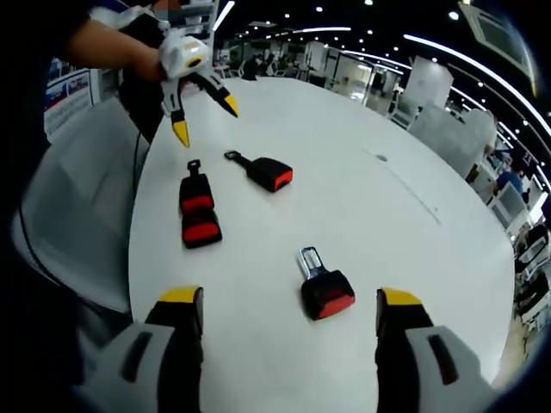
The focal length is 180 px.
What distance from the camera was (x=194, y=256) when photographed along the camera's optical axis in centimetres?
20.5

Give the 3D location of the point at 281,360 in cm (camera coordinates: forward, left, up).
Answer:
(14.0, 0.0, -14.9)

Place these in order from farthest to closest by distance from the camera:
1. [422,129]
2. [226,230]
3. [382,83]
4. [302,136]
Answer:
[382,83] > [422,129] > [302,136] > [226,230]

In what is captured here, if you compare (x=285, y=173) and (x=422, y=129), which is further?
(x=422, y=129)

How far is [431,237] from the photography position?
274mm

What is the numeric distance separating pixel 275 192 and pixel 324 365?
0.257 meters

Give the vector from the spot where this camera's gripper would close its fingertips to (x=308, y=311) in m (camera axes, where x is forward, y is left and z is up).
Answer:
(0.050, -0.026, -0.045)

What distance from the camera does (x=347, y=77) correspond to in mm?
3829

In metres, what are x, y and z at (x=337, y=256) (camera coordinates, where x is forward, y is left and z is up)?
(0.230, -0.076, -0.059)

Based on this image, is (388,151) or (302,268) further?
(388,151)

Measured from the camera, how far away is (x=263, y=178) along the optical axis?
0.290m

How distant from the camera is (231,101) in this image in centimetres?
27.6

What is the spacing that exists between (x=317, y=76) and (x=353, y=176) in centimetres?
524.9

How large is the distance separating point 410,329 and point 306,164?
35.1 centimetres

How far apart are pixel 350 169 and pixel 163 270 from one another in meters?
0.395

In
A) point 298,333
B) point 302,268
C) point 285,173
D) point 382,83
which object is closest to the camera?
point 298,333

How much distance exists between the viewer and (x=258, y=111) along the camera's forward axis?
580 mm

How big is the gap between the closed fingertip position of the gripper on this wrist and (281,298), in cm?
7.0

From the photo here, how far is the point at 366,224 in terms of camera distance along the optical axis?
10.83 inches

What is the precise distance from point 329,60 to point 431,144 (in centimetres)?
494.6

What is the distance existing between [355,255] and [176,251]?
23.9cm

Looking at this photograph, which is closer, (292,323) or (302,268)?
(292,323)

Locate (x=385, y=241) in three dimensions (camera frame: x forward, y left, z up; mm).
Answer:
(255, -166, -46)

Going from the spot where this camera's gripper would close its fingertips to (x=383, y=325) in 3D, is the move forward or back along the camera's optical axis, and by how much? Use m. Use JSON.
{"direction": "back", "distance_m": 0.063}

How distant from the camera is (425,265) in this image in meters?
0.229

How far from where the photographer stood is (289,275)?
0.207m

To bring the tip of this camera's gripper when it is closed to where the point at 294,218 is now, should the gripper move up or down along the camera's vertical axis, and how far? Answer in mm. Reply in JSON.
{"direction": "up", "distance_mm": 53}
